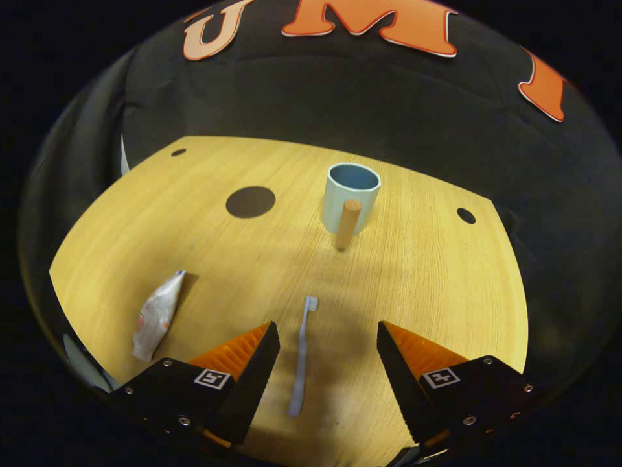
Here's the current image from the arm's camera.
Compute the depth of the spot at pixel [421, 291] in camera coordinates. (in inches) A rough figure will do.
Approximately 9 inches.
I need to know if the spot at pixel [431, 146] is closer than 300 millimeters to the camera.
No
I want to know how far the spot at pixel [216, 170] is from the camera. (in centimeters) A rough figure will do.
The camera is 43 centimeters from the spot at pixel [216, 170].
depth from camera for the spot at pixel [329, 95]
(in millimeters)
Roughly 369 millimeters from the viewpoint.
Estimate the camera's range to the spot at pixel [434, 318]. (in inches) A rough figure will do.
Roughly 8 inches.
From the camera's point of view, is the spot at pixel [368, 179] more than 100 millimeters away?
Yes
